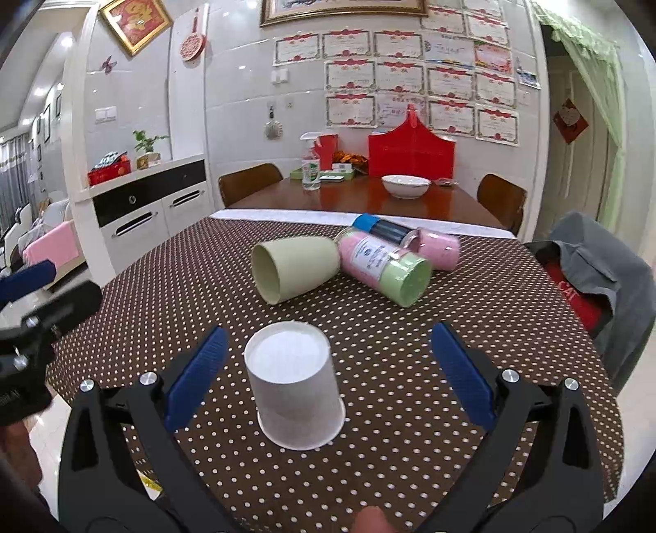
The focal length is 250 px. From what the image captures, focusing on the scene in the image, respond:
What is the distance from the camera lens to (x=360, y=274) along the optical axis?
0.327 m

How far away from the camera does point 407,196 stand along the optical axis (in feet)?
2.539

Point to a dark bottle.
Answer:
(379,229)

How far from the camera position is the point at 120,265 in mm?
922

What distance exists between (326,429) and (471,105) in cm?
146.6

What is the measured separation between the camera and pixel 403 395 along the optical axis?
0.195m

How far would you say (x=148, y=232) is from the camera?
1095 millimetres

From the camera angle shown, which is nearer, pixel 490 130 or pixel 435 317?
pixel 435 317

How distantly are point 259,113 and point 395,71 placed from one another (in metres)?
0.815

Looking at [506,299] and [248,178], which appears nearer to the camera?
[506,299]

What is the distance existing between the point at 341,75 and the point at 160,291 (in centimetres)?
131.7

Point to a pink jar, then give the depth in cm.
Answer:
(383,266), 29.8 cm

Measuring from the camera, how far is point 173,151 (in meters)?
1.492

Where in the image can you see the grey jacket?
(595, 266)

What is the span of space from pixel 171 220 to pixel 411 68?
157.7cm

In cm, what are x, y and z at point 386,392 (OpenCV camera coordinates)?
(5.1, 12.6, 20.0)

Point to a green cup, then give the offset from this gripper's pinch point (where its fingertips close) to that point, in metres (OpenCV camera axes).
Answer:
[293,266], offset (-0.043, -0.021, 0.164)

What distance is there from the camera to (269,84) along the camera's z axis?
3.954 ft

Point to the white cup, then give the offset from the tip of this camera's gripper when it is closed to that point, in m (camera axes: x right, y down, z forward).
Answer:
(293,386), offset (-0.021, 0.036, -0.006)

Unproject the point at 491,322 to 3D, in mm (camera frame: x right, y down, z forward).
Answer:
(206, 88, 266)

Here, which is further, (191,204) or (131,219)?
(191,204)

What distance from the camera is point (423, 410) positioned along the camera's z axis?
178 mm
